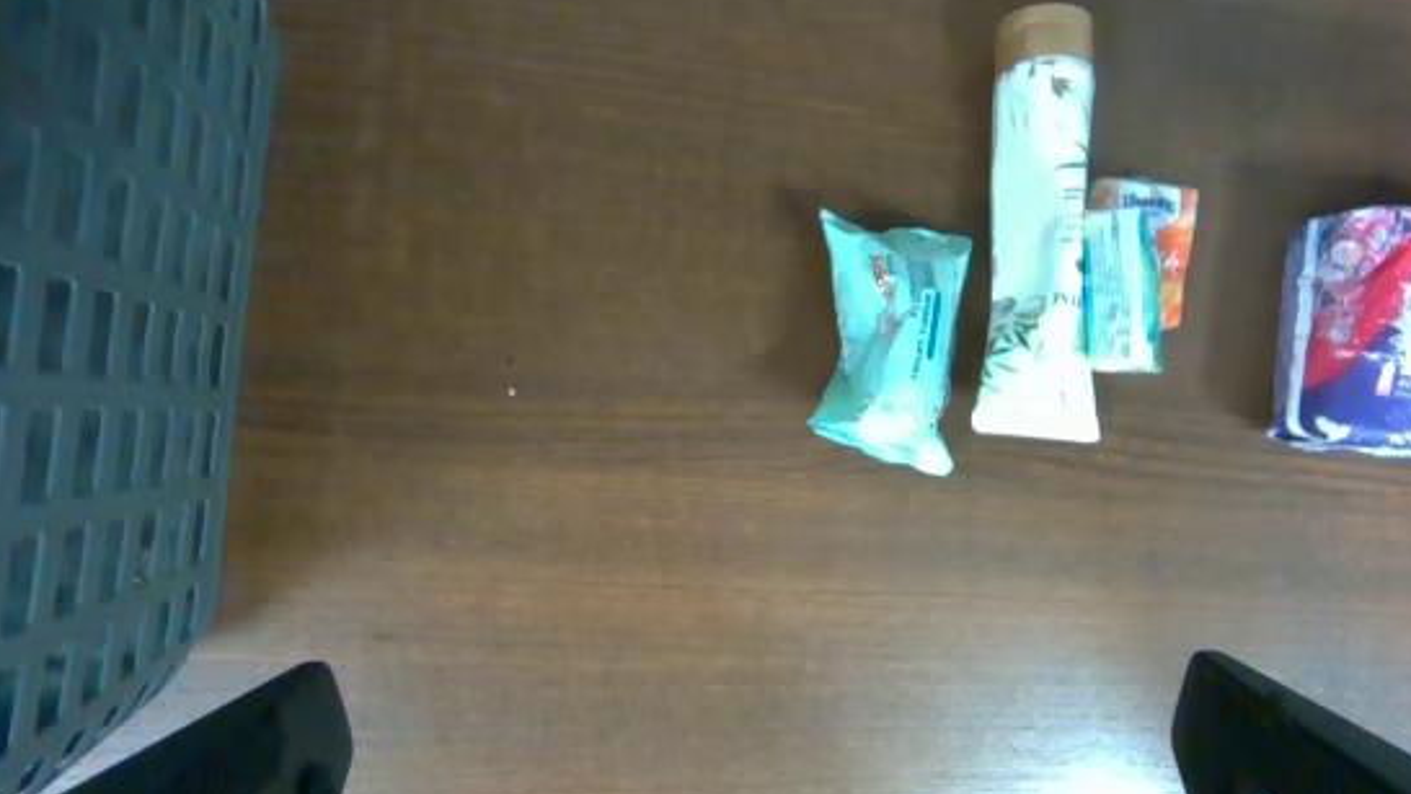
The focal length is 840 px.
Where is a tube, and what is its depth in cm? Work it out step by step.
Pixel: (1037, 404)
Endpoints: (1036, 6), (1036, 435)
Size in the image = 435 - 6 = 429 px
Actual size ≈ 21.1 cm
Depth = focal length × actual size / size in the image = 840 × 21.1 / 429 = 41.3 cm
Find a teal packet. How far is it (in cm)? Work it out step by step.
Pixel: (900, 267)
Endpoints: (877, 457), (897, 230)
Size in the image = √((897 - 877)² + (457 - 230)²) = 228 px
Actual size ≈ 11.0 cm
Depth = focal length × actual size / size in the image = 840 × 11.0 / 228 = 40.5 cm
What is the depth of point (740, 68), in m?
0.431
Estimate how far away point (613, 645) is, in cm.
41.2
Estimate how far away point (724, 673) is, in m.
0.419
